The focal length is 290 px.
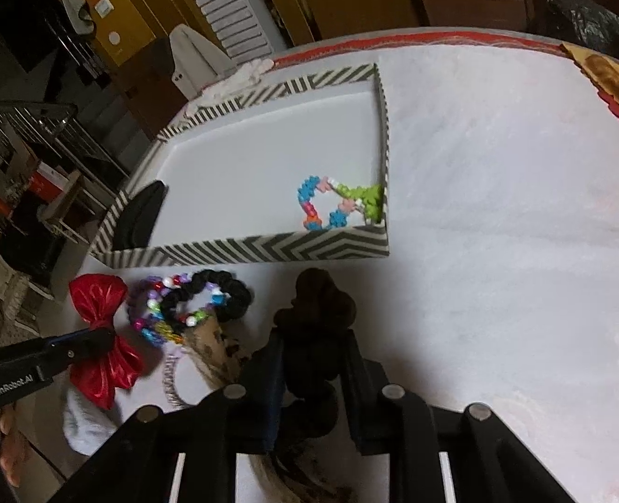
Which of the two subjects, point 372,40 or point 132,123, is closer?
point 372,40

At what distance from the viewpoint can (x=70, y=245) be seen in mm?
2315

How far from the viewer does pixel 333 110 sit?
292 millimetres

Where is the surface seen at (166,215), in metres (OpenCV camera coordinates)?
(-0.166, -0.043, 0.301)

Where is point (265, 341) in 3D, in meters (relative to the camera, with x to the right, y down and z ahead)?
(-0.029, 0.059, 0.181)

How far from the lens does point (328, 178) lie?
224 mm

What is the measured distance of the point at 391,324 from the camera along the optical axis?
0.160 m

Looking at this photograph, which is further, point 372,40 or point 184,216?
point 372,40

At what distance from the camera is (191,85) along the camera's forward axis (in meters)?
0.864

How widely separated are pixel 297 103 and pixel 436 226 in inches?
9.46

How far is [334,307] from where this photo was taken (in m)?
0.119

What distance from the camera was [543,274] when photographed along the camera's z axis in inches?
5.37

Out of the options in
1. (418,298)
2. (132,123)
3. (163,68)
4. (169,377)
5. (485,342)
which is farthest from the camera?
(132,123)

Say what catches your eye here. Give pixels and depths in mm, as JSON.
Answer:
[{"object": "red bow", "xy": [100, 299], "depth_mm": 181}, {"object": "dark scrunchie", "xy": [317, 309], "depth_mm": 117}]

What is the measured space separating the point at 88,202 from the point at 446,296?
312.7cm

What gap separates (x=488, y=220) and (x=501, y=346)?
0.086 metres

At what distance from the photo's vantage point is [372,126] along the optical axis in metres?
0.255

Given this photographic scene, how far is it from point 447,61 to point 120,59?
129.5cm
